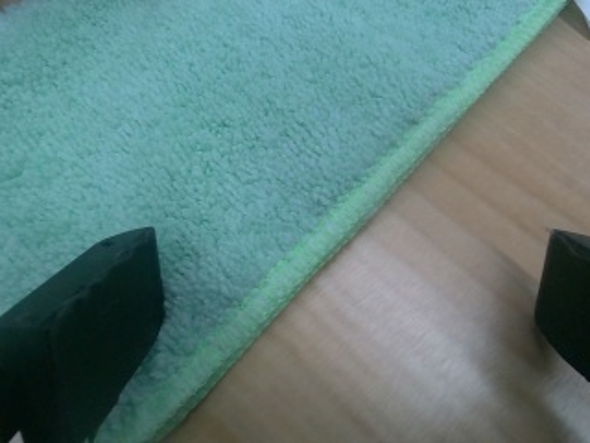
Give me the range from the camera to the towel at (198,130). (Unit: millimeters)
108 millimeters

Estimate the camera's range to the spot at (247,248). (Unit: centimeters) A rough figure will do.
9 centimeters

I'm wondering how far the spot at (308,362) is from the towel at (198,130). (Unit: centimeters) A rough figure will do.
7 centimeters

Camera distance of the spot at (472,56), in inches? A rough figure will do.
5 inches

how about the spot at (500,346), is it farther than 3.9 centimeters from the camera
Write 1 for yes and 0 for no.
1

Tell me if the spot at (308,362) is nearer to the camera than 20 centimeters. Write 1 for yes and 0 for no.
1

